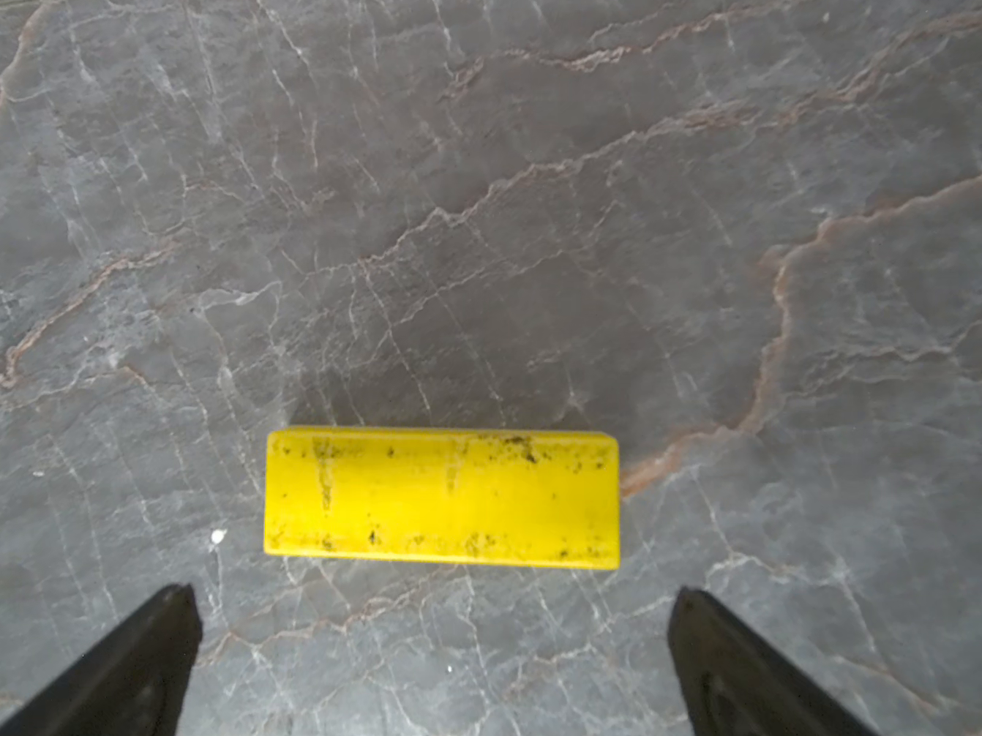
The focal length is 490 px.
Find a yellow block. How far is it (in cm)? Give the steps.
Location: (372, 492)
Opposite edges: (266, 487), (618, 501)
Apparent span = sqrt((618 - 266)^2 + (501 - 487)^2) = 352 px
Real span ≈ 8.9 cm
Depth = focal length * real span / apparent span = 490 * 8.9 / 352 = 12.4 cm
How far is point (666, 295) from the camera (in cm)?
13.7
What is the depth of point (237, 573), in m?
0.142
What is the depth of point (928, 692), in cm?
12.6
